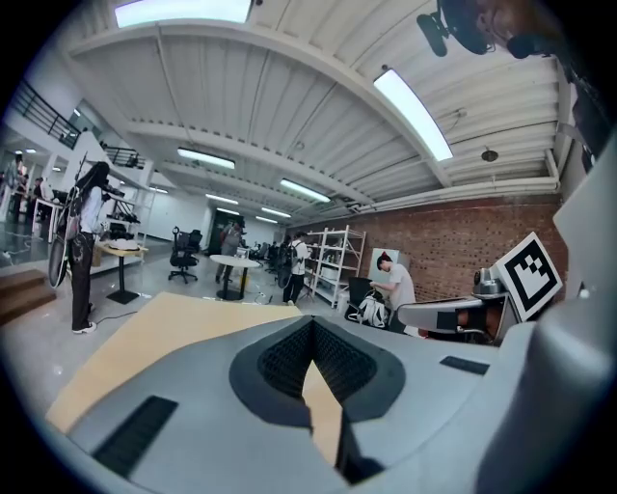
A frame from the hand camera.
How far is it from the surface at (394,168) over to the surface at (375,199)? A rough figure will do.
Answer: 147 centimetres
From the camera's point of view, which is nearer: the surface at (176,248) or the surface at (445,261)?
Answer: the surface at (445,261)
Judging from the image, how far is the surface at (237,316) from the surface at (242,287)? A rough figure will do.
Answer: 228 centimetres
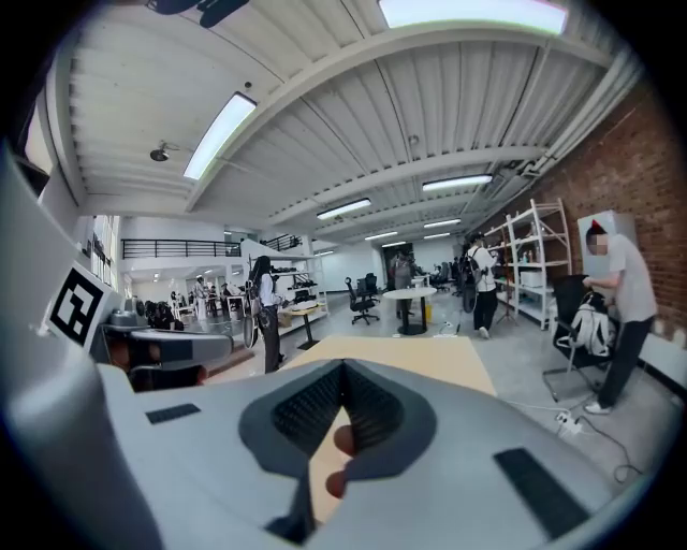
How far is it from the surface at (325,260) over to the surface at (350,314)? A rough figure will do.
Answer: 241 centimetres
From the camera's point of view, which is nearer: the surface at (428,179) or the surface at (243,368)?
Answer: the surface at (243,368)
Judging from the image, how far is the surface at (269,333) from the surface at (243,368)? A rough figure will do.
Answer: 82 centimetres
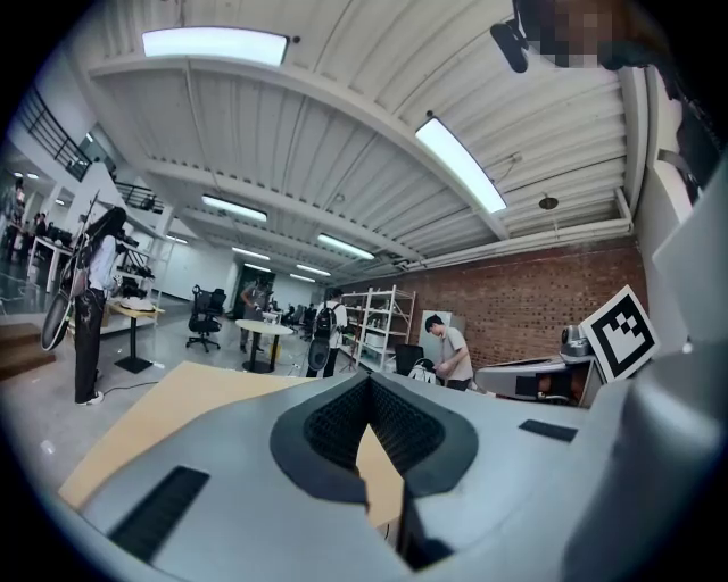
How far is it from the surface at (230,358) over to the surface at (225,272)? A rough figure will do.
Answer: 378 centimetres
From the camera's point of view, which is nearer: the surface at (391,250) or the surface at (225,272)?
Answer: the surface at (391,250)
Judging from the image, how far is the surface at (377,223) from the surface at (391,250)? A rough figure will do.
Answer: 74 centimetres
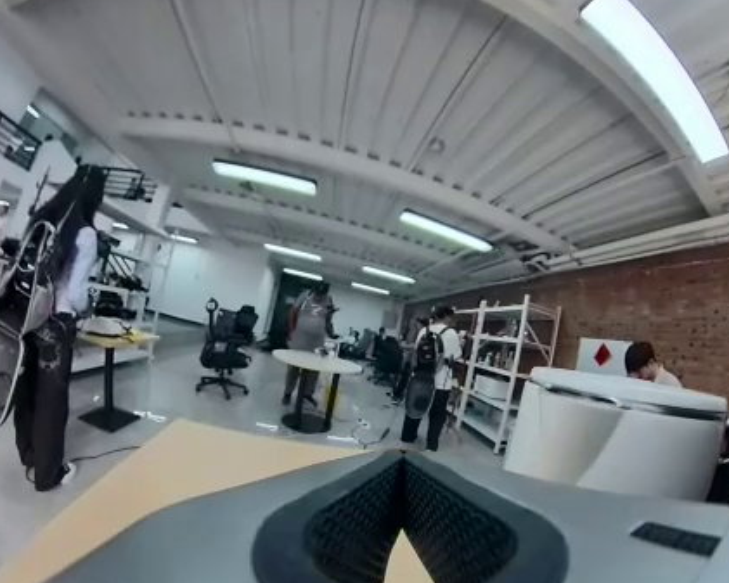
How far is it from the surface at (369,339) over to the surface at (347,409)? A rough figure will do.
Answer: 261 centimetres
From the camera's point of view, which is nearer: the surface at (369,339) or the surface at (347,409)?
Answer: the surface at (347,409)
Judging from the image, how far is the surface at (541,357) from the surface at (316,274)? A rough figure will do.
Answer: 474 centimetres
